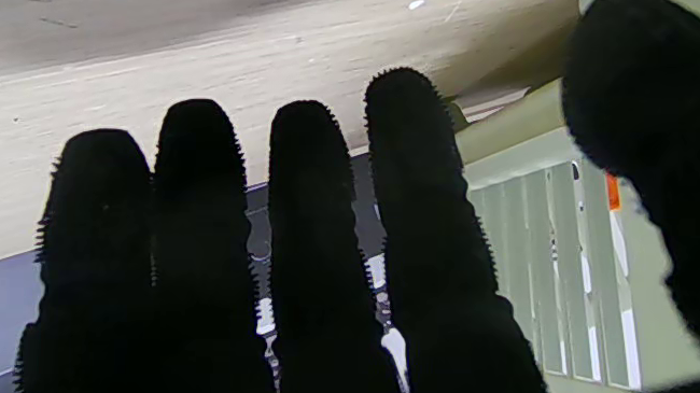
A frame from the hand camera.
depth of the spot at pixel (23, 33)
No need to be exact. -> 5 in.
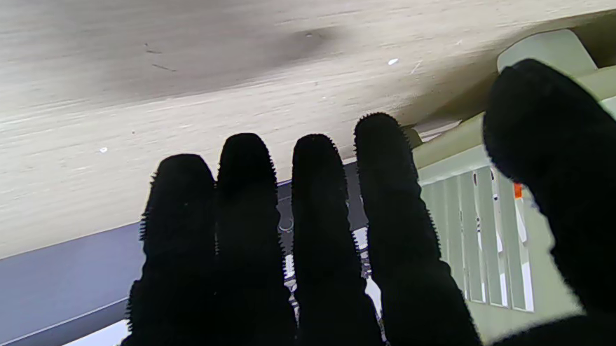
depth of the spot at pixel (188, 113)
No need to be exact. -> 7 in.
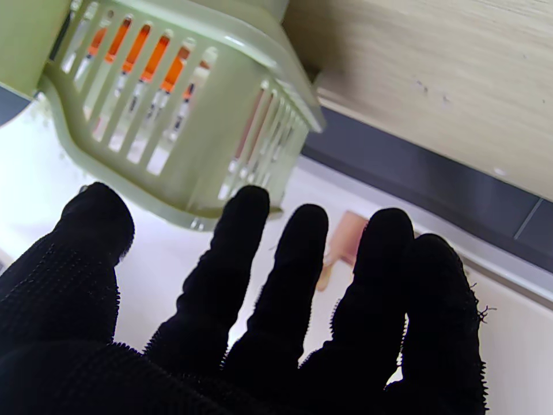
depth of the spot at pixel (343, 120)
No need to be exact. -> 24 in.
